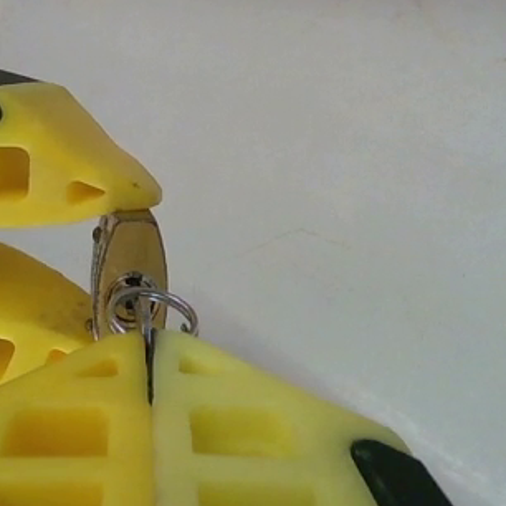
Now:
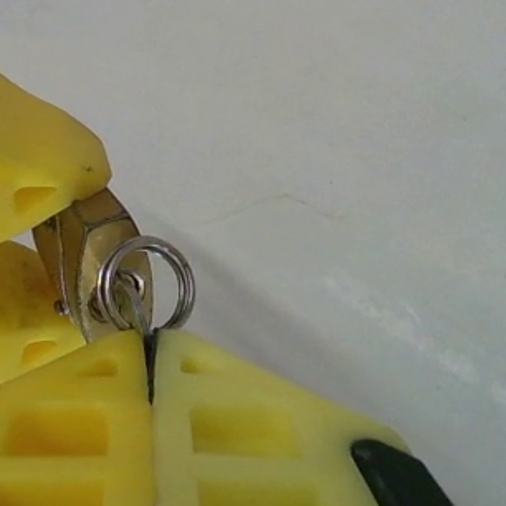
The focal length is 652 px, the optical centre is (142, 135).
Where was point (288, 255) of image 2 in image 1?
[301, 277]
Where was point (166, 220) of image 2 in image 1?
[201, 259]
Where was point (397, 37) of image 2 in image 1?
[381, 107]
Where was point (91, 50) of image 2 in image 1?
[141, 124]
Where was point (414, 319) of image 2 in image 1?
[397, 318]
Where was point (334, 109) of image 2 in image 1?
[336, 162]
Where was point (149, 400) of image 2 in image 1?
on the gripper
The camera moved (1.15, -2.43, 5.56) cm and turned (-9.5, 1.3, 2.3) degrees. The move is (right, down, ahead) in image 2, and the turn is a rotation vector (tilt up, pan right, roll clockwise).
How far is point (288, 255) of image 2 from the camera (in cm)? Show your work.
Match in image 1: (301, 277)
Lens distortion: small
Without the rotation = (301, 277) rotated by (9.5, -1.3, -2.3) degrees = (286, 160)
Shift in y = 160 − 255 = -95 px
Pixels from centre = 160 − 135 = 25 px
Depth = (focal length × move down − pixels from centre × move ahead) ÷ shift = (652 × (-2.43) − 25 × 5.56) ÷ (-95) = (-1584.36 − 139) ÷ (-95) = -1723.36 ÷ (-95) = 18.1 cm
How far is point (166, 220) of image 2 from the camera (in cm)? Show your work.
Match in image 1: (201, 259)
Lens distortion: small
Without the rotation = (201, 259) rotated by (9.5, -1.3, -2.3) degrees = (188, 147)
Shift in y = 147 − 220 = -73 px
Pixels from centre = 147 − 135 = 12 px
Depth = (focal length × move down − pixels from centre × move ahead) ÷ shift = (652 × (-2.43) − 12 × 5.56) ÷ (-73) = (-1584.36 − 66.72) ÷ (-73) = -1651.08 ÷ (-73) = 22.6 cm
